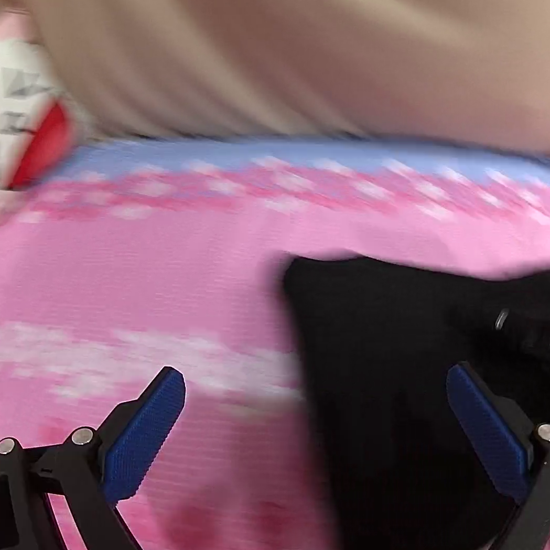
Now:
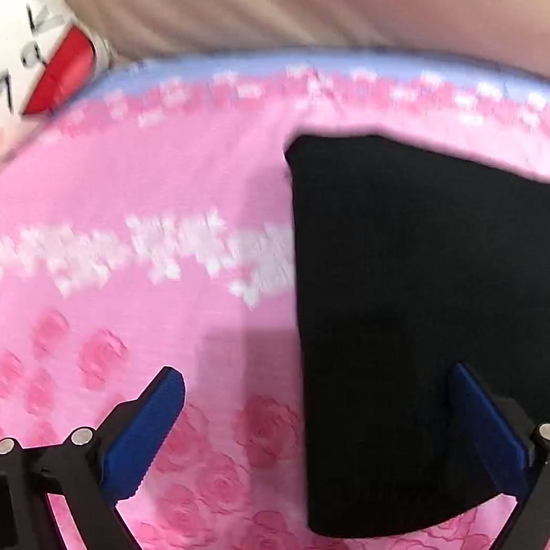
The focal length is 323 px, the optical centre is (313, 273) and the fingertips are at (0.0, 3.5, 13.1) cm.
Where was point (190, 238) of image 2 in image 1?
[187, 358]
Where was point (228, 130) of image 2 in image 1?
[212, 233]
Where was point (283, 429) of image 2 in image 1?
[292, 528]
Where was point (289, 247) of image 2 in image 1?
[283, 369]
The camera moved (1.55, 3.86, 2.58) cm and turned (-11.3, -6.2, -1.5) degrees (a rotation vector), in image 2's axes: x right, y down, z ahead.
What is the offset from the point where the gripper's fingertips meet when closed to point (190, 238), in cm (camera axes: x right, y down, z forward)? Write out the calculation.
In image 1: (187, 358)
Lens distortion: too large to triangulate
Depth ~ 21.2 cm
Right of the camera ~ -8.5 cm
Down from the camera ~ -2.4 cm
From the fingertips = (right, down, depth) - fingertips = (-8.5, -2.4, 21.2) - (0.0, 3.5, 13.1) = (-8.5, -5.9, 8.1) cm
If I closed now, would that point be between the fingertips? no
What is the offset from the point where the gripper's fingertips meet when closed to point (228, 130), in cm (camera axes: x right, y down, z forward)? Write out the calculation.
In image 1: (212, 233)
Lens distortion: too large to triangulate
Depth ~ 29.7 cm
Right of the camera ~ -8.6 cm
Down from the camera ~ -14.4 cm
From the fingertips = (right, down, depth) - fingertips = (-8.6, -14.4, 29.7) - (0.0, 3.5, 13.1) = (-8.6, -17.9, 16.6) cm
If I closed now, would that point be between the fingertips? no
